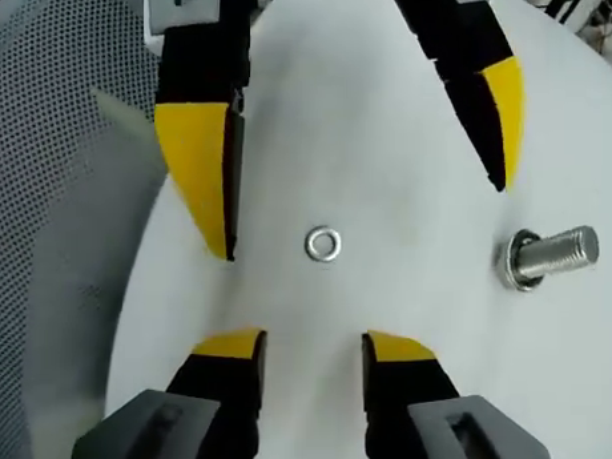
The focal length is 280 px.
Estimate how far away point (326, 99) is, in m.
0.174
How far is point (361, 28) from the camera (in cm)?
19.5
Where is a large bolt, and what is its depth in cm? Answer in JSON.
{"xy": [530, 257], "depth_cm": 11.2}
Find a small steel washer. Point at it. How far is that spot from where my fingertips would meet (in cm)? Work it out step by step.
Where the fingertips would meet: at (310, 339), depth: about 12.5 cm
Small steel washer: at (323, 257), depth: about 14.5 cm
Ahead = object depth - fingertip depth = 14.5 - 12.5 = 2.0 cm
Right of the fingertips: about 0.7 cm
Down from the fingertips: about -3.8 cm
Total distance = sqrt(ahead^2 + right^2 + down^2) = sqrt(2.0^2 + 0.7^2 + (-3.8)^2) = 4.4 cm
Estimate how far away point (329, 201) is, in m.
0.154
